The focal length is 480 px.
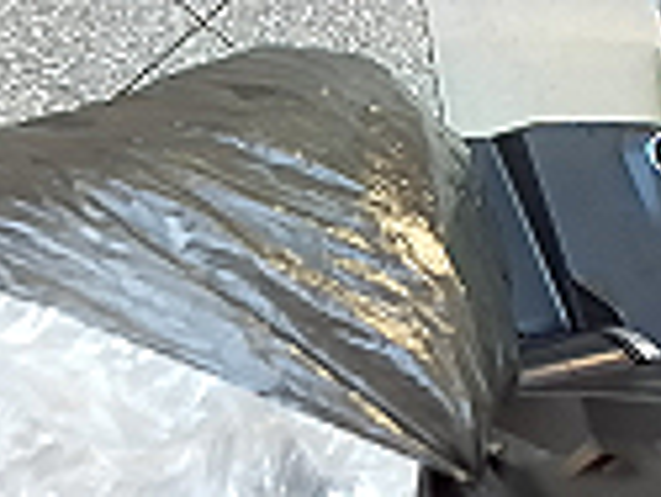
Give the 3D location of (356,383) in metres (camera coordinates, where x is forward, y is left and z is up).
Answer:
(0.120, -0.007, -0.034)

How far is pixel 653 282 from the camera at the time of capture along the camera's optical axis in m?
0.508

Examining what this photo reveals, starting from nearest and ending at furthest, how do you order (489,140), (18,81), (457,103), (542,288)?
(542,288), (489,140), (18,81), (457,103)

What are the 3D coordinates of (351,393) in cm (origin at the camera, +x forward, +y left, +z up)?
(11.9, -0.5, -3.6)

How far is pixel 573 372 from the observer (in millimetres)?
357

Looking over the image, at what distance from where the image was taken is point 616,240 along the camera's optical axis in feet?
1.700

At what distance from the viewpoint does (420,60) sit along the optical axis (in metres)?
0.891

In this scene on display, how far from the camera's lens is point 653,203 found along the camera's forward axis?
0.544 m

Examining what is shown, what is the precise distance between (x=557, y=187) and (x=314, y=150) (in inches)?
17.58

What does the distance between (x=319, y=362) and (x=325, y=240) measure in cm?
3.7

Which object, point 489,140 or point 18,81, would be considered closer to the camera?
point 489,140

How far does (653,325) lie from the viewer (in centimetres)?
48.8

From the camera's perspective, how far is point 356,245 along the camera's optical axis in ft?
0.465

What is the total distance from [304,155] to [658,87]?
1.119m

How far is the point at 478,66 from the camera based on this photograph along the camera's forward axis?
0.909 metres

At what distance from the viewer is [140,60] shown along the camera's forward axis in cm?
80.6

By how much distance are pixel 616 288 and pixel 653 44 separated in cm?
80.7

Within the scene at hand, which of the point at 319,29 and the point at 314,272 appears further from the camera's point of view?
the point at 319,29

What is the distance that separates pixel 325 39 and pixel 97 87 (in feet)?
1.258

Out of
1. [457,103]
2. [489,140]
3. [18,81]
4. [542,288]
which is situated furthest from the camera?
[457,103]

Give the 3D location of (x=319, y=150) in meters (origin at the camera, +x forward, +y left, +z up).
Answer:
(0.178, 0.004, 0.036)

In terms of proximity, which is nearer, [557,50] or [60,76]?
[60,76]

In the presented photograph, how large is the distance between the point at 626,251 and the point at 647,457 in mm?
370
